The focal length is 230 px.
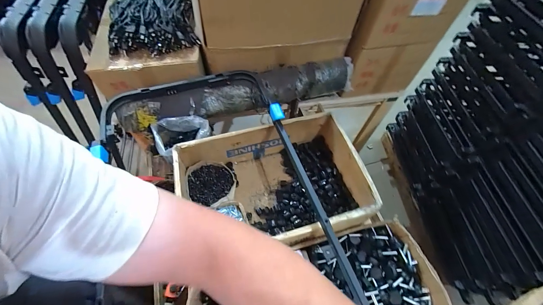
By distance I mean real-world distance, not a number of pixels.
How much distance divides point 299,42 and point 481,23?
0.843 metres

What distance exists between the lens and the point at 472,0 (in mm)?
937

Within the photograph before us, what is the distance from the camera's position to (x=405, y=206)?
5.077ft

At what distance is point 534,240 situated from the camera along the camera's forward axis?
81.2 centimetres

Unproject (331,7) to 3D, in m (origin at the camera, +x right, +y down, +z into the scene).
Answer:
(0.190, -0.463, 0.747)

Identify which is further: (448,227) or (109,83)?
(448,227)

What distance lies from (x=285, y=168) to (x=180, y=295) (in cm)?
50.3

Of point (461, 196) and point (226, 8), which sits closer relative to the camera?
point (226, 8)

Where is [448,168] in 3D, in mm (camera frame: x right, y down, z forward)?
(837, 74, 1111)

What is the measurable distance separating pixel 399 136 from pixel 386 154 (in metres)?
0.170

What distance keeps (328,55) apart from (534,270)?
1039 mm

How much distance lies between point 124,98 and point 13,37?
13.87 inches

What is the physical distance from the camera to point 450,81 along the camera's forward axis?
1.303m

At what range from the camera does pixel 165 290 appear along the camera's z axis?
650 millimetres

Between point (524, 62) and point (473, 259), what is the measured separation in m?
1.048

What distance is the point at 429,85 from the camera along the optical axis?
1.311m

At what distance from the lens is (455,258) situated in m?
1.101

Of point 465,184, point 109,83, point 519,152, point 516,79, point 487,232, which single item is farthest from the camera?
point 516,79

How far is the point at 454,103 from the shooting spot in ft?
4.618

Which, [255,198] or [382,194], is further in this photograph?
[382,194]

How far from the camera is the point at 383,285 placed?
62.9cm

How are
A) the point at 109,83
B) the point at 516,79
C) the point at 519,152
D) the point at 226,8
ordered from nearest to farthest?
the point at 226,8, the point at 109,83, the point at 519,152, the point at 516,79

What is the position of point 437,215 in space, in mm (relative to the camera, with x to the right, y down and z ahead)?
(860, 327, 1214)
